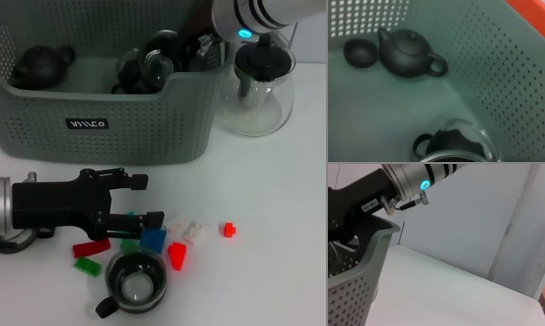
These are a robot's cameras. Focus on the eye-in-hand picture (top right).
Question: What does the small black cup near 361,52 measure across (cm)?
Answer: Something like 4.6 cm.

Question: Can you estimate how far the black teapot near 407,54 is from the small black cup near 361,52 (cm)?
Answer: I get 7.0 cm.

